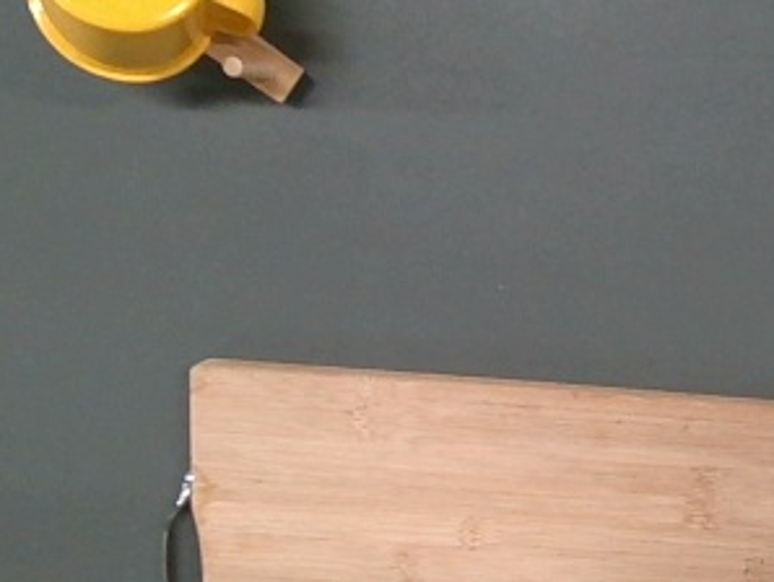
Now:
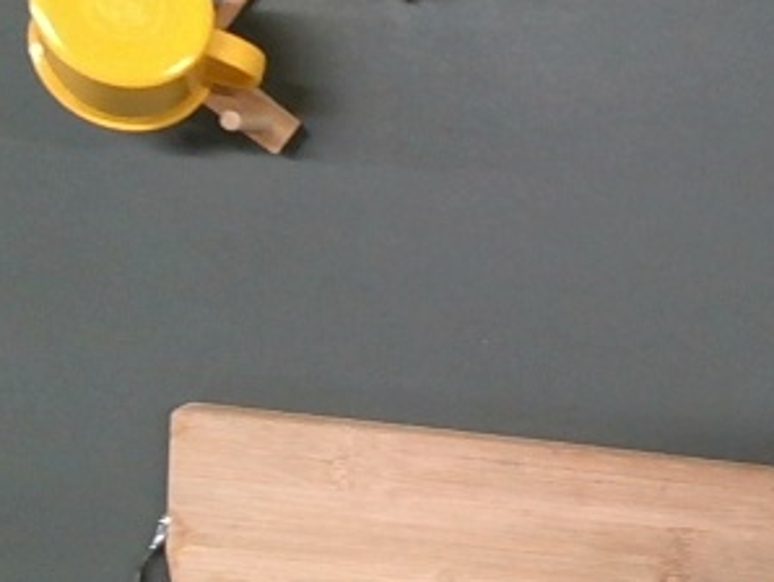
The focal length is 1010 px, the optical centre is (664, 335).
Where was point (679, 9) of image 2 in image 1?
out of view
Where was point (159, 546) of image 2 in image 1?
[185, 504]
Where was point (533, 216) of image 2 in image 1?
[543, 156]
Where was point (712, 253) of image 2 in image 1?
[726, 186]
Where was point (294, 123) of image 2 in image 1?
[298, 71]
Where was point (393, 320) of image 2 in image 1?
[406, 268]
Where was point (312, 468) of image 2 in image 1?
[333, 420]
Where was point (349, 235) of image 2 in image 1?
[358, 183]
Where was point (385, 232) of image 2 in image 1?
[395, 179]
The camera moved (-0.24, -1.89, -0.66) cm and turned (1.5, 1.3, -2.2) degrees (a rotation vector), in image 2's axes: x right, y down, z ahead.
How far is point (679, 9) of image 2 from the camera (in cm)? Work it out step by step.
Match in image 1: out of view, so can't triangulate
Depth ≈ 51.1 cm
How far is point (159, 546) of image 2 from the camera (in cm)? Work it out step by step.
Match in image 1: (185, 504)
Lens distortion: small
With the camera's turn undone = (185, 504) rotated by (-1.5, -1.3, 2.2) degrees = (148, 514)
Parallax in y = 514 − 546 = -32 px
Pixels from centre = 514 − 335 = 179 px
Depth = (focal length × move down − pixels from centre × move ahead) ÷ parallax = (1010 × (-1.89) − 179 × (-0.66)) ÷ (-32) = (-1908.9 − (-118.14)) ÷ (-32) = -1790.76 ÷ (-32) = 56.0 cm
